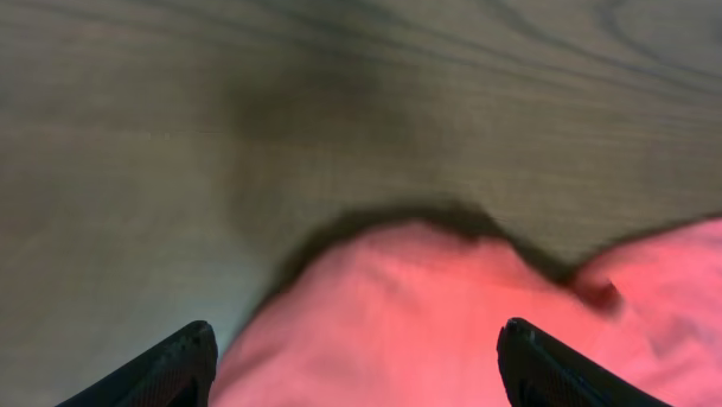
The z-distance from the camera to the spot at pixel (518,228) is 24 cm.
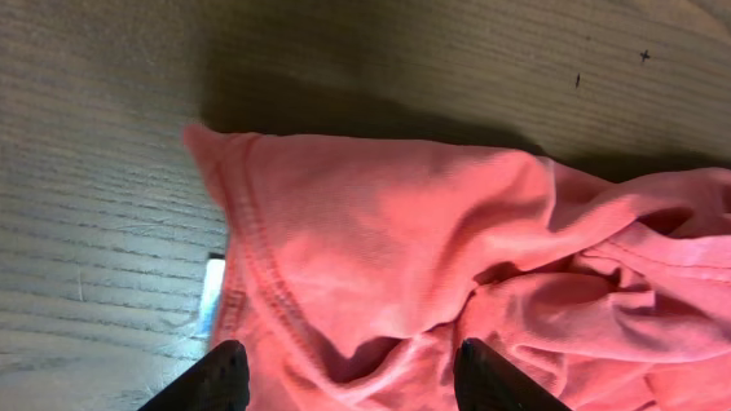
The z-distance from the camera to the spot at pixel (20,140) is 14 cm.
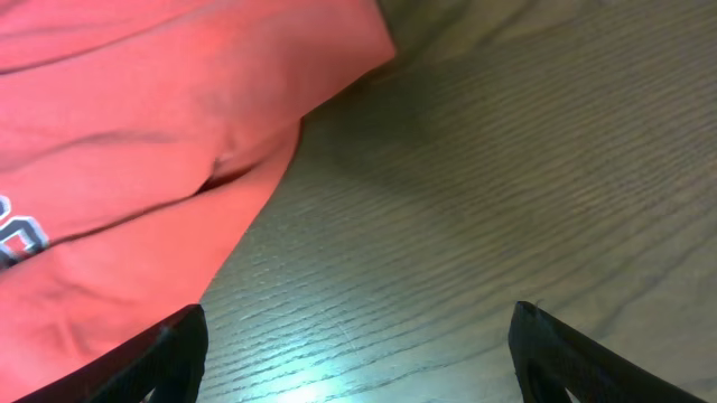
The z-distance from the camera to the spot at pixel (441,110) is 21 cm.
